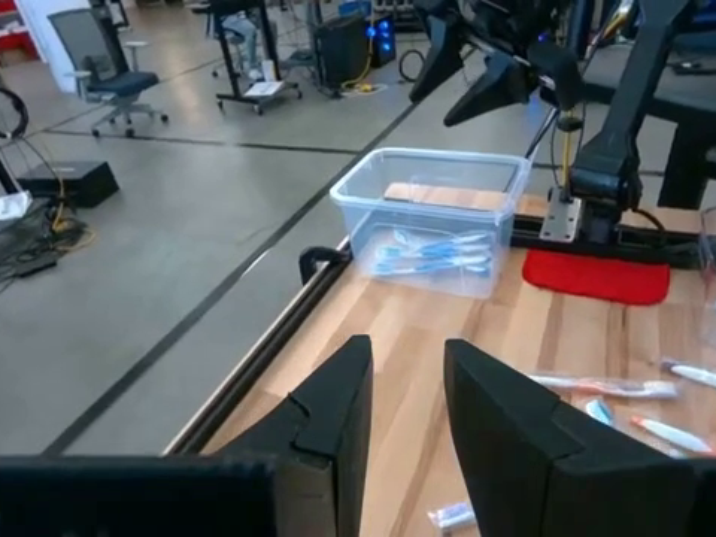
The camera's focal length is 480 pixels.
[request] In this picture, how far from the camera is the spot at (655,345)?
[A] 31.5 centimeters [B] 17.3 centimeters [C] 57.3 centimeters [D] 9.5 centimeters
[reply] [C] 57.3 centimeters
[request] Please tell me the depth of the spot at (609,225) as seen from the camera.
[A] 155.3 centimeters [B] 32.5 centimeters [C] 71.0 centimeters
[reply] [C] 71.0 centimeters
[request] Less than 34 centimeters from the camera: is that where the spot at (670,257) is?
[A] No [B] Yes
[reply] [A] No
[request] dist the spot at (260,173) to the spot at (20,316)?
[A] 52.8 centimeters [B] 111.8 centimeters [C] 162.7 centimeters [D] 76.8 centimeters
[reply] [C] 162.7 centimeters
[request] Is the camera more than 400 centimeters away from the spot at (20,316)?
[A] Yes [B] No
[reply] [B] No
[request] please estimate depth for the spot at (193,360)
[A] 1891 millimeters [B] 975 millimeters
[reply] [A] 1891 millimeters
